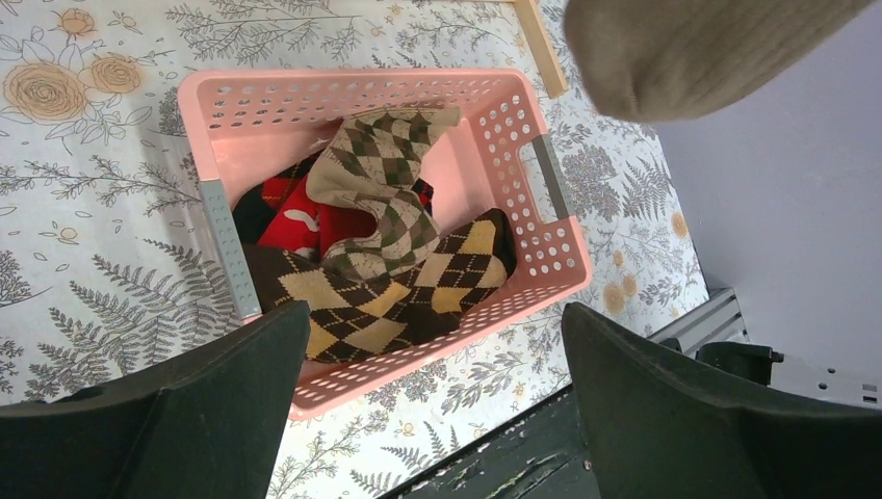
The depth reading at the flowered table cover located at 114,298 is 0.279 m.
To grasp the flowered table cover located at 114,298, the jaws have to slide left.
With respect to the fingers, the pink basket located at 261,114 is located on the left.
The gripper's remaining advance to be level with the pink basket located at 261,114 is 0.200 m.
